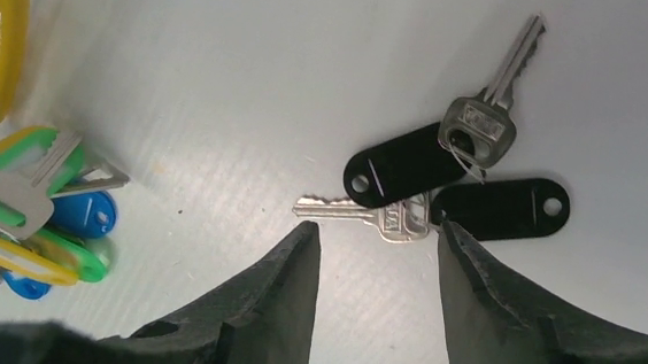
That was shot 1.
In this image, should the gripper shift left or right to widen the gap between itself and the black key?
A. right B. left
B
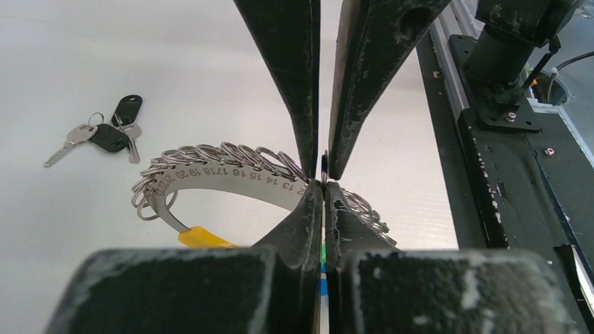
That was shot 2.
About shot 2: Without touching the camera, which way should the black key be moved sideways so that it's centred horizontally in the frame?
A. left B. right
B
